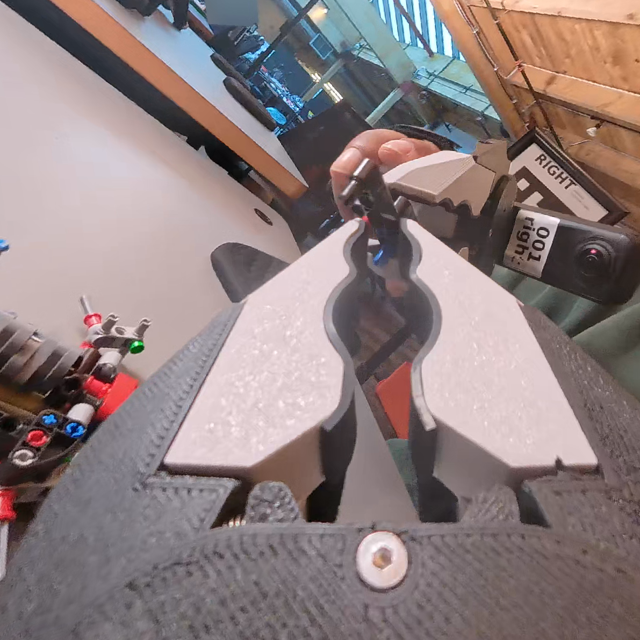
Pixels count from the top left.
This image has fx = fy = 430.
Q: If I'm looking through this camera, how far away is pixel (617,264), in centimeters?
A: 21.6 cm.
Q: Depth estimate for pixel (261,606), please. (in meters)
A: 0.052 m.
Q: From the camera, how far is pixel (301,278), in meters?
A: 0.105 m.
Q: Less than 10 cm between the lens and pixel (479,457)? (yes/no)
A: Yes.
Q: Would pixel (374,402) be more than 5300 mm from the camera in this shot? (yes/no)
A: No.
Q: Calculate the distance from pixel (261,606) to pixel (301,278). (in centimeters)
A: 6.7 cm.
